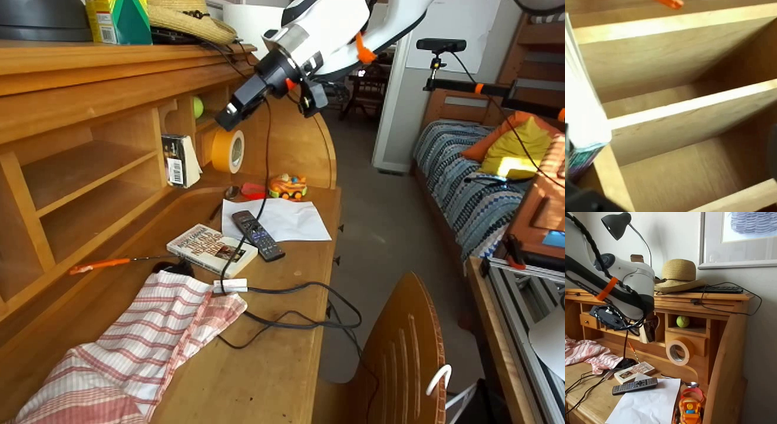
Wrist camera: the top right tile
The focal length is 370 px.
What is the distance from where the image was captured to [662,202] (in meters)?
0.43

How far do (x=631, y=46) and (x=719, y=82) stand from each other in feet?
0.70

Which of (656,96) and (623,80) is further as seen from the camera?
(656,96)

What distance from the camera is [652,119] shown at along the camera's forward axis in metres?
0.31

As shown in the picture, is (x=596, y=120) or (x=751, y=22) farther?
(x=751, y=22)

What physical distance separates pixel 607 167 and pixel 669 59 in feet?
0.59

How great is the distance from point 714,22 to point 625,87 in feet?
0.40

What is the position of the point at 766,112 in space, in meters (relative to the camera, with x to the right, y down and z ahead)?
(0.113, 0.008, 0.482)

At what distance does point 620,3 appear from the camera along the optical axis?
519mm

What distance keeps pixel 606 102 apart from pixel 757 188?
20.6 cm

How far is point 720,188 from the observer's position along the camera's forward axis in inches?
18.61

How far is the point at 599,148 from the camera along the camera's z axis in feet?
0.78

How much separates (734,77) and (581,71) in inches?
12.11

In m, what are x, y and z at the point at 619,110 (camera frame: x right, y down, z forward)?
(-0.064, 0.006, 0.455)

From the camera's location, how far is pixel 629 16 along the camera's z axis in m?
0.54

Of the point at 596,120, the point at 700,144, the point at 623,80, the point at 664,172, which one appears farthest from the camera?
the point at 700,144

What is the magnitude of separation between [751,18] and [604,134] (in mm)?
257

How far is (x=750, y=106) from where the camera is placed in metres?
0.42

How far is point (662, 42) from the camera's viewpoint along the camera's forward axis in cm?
37.5

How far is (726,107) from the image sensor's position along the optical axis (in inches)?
14.82

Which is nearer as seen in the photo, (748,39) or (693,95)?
(748,39)

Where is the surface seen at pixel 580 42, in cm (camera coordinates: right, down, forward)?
(-7.6, -5.4, 30.7)

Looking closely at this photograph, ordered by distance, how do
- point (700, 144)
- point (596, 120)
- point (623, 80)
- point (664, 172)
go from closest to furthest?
point (596, 120) < point (623, 80) < point (664, 172) < point (700, 144)
